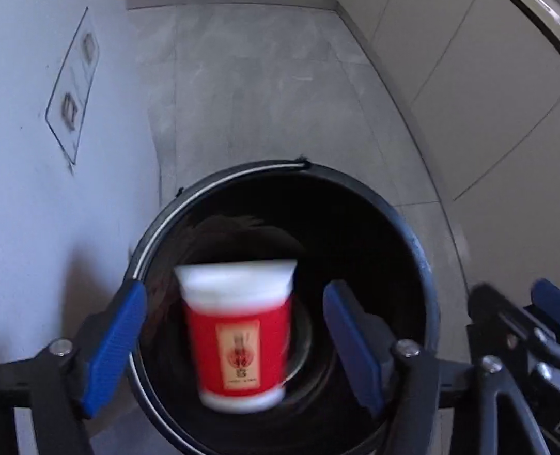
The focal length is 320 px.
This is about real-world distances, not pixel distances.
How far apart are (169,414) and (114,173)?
0.359m

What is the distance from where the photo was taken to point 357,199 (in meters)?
0.262

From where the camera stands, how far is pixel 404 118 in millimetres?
1262

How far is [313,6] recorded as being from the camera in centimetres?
154.6

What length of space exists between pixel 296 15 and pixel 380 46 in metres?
0.551

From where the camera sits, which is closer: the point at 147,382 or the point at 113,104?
the point at 147,382

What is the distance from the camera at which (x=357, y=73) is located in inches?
53.43

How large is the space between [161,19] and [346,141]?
3.725ft

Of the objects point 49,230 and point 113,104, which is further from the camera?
point 113,104

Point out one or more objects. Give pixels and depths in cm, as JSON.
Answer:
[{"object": "grey tiled floor", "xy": [255, 79], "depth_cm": 121.7}, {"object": "black trash bucket", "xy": [421, 265], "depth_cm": 24.5}]

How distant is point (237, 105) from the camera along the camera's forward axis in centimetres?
114.1

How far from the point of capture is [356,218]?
275 millimetres

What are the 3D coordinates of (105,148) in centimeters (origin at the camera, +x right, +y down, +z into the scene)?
(-23.2, -10.5, 36.8)

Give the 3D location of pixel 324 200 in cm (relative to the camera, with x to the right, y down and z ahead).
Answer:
(3.9, -2.3, 27.4)

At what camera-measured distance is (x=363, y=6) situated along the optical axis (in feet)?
4.218

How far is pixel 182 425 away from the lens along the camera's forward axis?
18.5cm

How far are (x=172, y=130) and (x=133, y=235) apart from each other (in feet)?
2.117

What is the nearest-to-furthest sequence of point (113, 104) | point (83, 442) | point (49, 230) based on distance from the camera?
point (83, 442)
point (49, 230)
point (113, 104)
